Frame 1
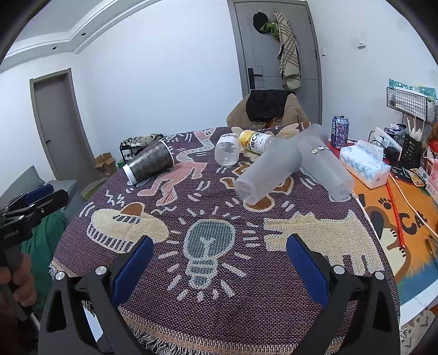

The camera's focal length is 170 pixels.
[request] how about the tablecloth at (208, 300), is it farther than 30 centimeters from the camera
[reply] Nope
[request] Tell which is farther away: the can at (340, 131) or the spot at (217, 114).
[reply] The spot at (217, 114)
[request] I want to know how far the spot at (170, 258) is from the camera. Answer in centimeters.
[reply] About 23.0 centimeters
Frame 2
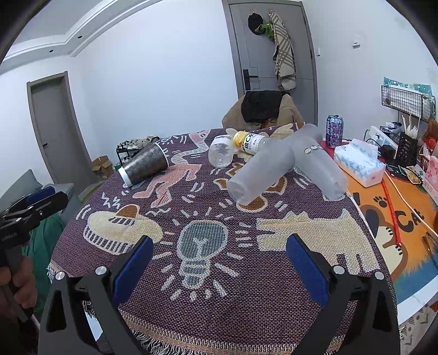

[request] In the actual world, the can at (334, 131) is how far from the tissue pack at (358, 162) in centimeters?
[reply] About 20.1 centimeters
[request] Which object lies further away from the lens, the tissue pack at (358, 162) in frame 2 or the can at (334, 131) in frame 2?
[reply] The can
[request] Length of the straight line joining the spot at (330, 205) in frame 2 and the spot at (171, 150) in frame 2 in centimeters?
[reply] About 56.6 centimeters
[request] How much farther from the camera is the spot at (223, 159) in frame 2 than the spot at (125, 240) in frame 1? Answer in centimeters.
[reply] 16.8 centimeters
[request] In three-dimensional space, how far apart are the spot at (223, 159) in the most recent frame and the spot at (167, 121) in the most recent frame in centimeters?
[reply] About 173.7 centimeters
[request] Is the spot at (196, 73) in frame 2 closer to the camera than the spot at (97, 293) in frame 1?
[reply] Nope
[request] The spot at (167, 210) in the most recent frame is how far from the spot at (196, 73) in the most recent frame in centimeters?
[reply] About 175.4 centimeters
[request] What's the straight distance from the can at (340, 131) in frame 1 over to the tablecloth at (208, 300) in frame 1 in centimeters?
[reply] About 58.8 centimeters
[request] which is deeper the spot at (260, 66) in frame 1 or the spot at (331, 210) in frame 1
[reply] The spot at (260, 66) in frame 1
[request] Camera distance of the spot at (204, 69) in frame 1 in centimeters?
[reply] About 148.5 centimeters
